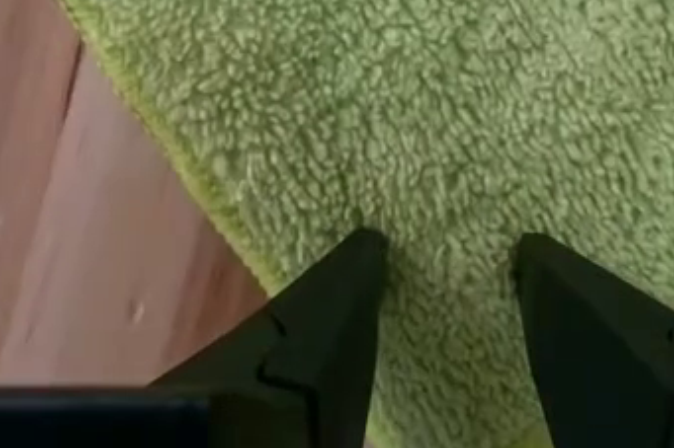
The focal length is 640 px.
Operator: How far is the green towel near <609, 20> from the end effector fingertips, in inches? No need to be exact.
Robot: 2 in
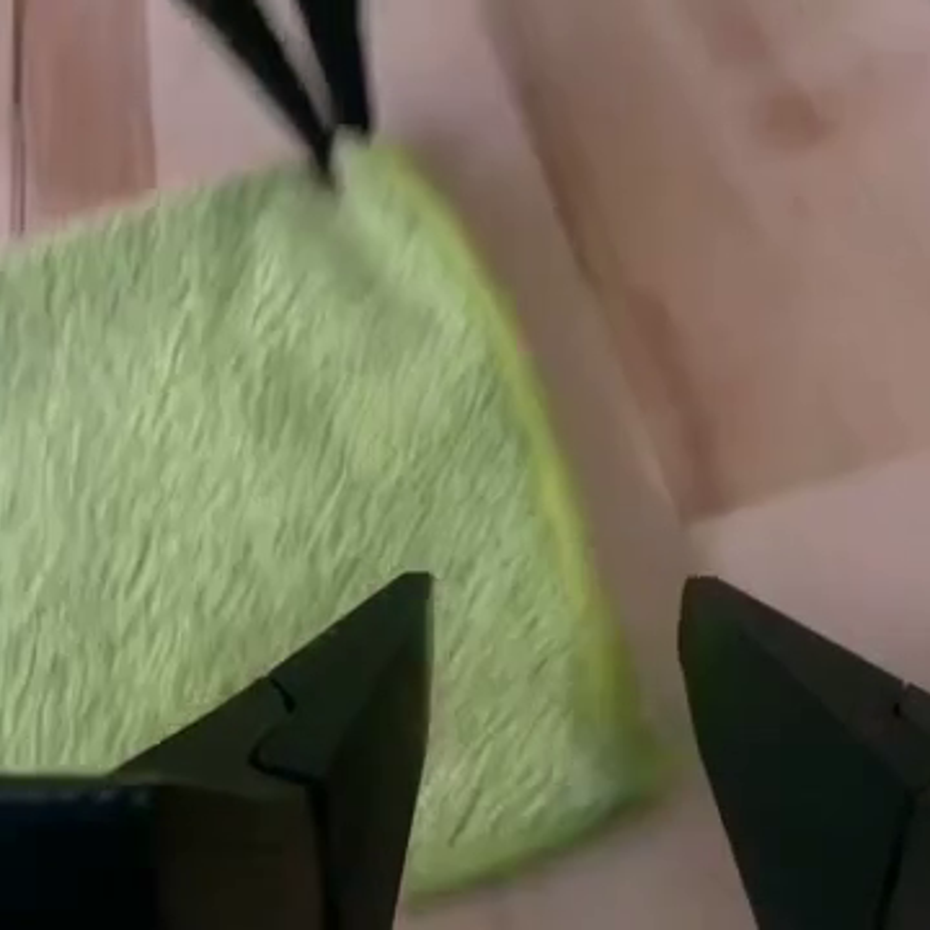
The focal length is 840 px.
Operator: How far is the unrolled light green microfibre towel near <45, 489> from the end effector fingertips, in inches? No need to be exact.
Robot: 4 in
